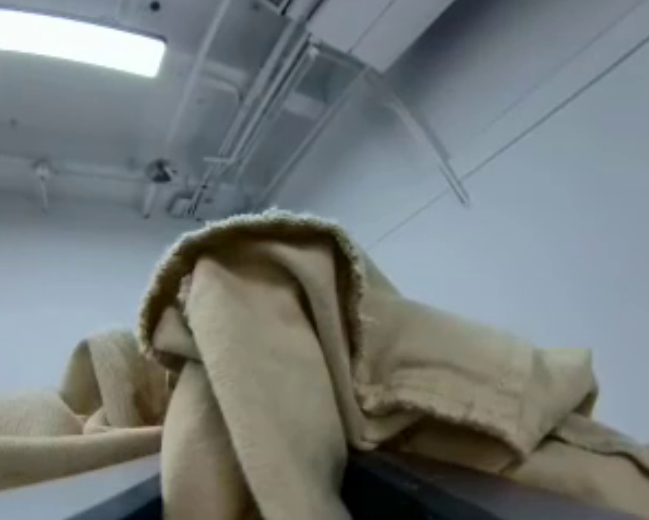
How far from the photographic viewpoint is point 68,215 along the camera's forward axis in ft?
6.649

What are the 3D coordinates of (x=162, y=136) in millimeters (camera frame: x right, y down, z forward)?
(-1132, -901, 2120)

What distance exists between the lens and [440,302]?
1572mm

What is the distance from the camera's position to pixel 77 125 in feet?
5.863

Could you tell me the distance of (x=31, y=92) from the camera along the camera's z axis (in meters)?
1.467

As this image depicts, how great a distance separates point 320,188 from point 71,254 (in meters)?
1.853

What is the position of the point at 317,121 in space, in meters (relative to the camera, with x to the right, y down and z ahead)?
(-0.034, -0.991, 2.278)

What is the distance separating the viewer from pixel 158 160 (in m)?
1.878

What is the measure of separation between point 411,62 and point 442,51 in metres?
0.207

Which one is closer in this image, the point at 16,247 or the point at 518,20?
the point at 518,20

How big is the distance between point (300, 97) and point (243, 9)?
2.145 feet

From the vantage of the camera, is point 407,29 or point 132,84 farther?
point 132,84

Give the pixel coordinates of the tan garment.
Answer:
[245, 486]

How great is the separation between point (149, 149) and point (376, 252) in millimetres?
1775

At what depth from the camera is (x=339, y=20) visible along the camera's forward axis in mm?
1381

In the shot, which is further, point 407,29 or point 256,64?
point 256,64

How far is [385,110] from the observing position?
1.934 metres

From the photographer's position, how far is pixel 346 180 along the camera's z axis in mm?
2166
